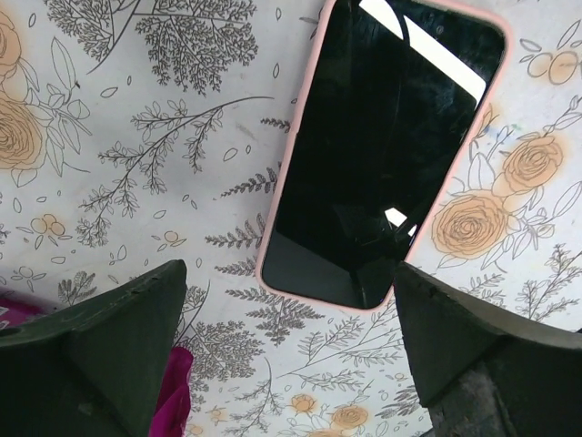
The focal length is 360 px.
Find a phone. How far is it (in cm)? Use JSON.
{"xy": [396, 86], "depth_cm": 14.3}
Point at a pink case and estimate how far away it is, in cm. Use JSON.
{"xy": [484, 15], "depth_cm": 13.1}
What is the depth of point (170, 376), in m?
0.203
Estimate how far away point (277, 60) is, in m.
0.150
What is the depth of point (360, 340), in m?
0.229
